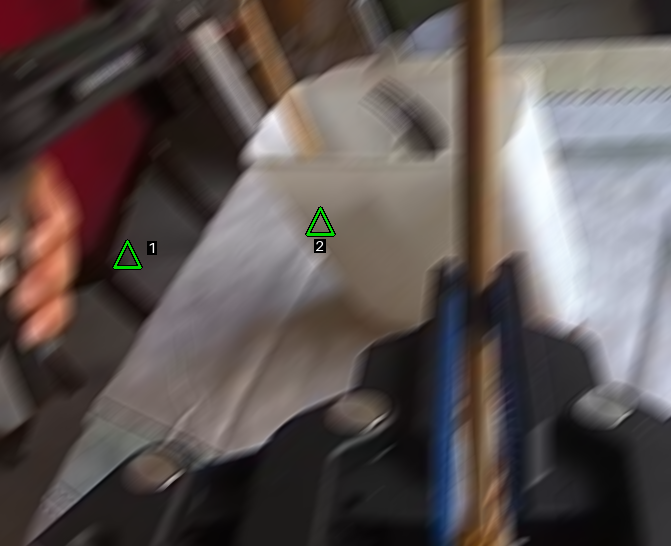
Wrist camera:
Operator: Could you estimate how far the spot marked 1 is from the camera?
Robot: ~193.4 cm
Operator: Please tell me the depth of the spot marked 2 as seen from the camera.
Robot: ~34.1 cm
